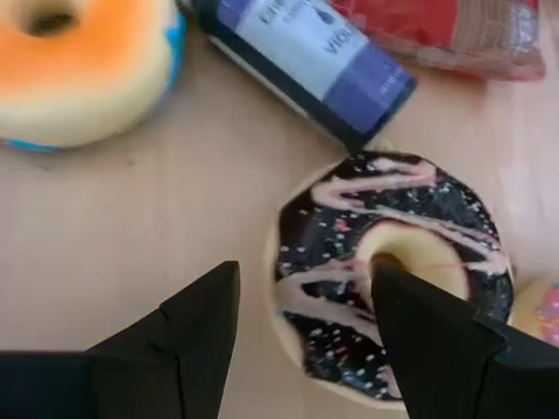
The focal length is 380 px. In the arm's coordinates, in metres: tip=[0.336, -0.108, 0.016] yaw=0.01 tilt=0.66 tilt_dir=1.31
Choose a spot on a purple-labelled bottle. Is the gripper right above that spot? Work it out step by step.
Purple-labelled bottle: at (288, 38)
Where the gripper would land: (305, 279)
Error right in the image ≈ -0.006 m
Error up in the image ≈ 0.077 m
Image right, in the arm's axes = (cos(yaw), sin(yaw)) = (cos(0.01), sin(0.01)) = (1.000, 0.010)
Image up, in the arm's axes = (-sin(yaw), cos(yaw)) = (-0.010, 1.000)
Move = error right · image right + error up · image up = -0.006 · (1.000, 0.010) + 0.077 · (-0.010, 1.000) = (-0.007, 0.077) m
New position = tip + move = (0.336, -0.108) + (-0.007, 0.077) = (0.329, -0.031) m
Length of the move = √((-0.007)² + 0.077²) = 0.077 m
Lined up (within 0.02 m)? 0.077 ≥ 0.02, so no
